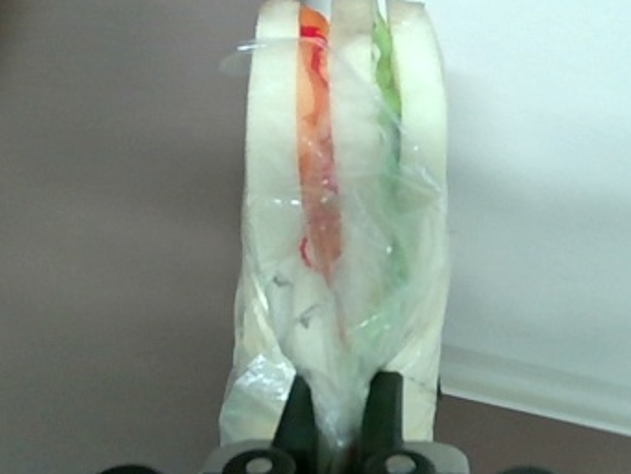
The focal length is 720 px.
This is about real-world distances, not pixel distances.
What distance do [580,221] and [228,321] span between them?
0.529ft

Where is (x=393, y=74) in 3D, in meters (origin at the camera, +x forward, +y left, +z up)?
(0.165, -0.018, 0.038)

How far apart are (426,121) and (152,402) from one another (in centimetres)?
23.1

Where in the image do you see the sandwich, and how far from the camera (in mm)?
(341,217), 153 mm

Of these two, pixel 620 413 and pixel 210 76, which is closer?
pixel 210 76

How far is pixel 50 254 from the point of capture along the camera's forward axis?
32.2 cm

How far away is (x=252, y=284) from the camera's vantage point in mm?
155

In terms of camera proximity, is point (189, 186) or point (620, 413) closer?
point (189, 186)

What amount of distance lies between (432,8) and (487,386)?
0.562ft

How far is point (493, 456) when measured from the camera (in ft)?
1.128

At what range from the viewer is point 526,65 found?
0.939ft

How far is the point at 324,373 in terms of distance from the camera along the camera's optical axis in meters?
0.147

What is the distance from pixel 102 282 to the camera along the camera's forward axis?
0.325 metres

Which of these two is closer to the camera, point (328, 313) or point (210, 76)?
point (328, 313)

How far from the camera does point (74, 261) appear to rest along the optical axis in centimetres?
32.3

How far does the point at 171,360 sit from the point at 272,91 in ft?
0.662

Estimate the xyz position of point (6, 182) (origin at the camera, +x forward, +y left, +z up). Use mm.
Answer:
(313, 127, 23)

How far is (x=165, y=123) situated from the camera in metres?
0.303
